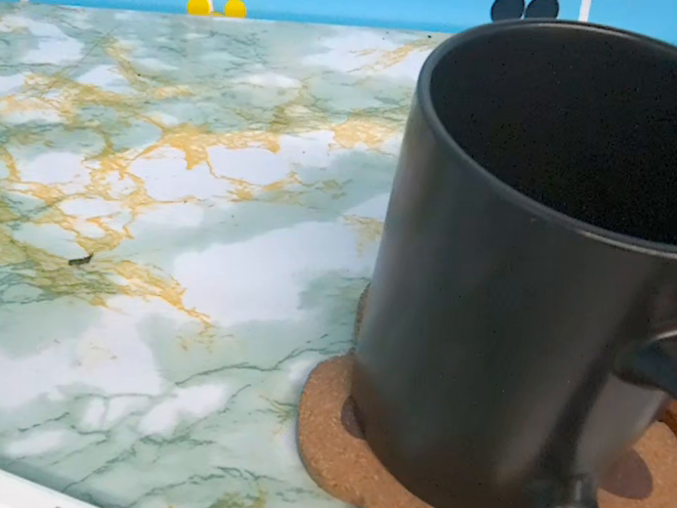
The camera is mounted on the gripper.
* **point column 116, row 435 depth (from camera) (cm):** 19.4
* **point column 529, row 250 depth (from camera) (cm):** 12.7
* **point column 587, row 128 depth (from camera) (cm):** 18.9
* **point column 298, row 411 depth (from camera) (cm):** 20.4
